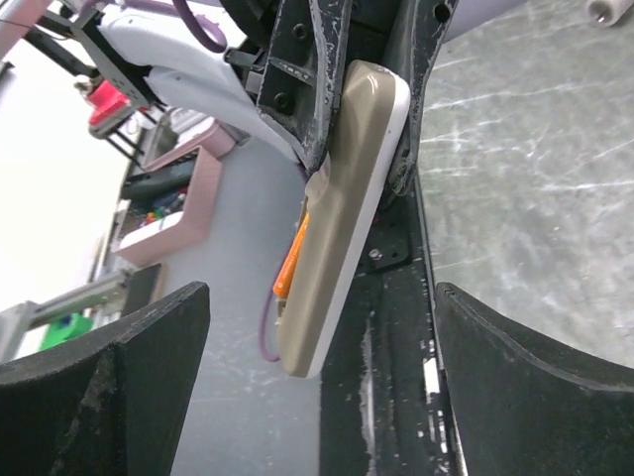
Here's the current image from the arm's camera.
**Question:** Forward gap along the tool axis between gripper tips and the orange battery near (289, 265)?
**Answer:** roughly 31 mm

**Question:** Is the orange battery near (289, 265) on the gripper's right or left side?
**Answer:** left

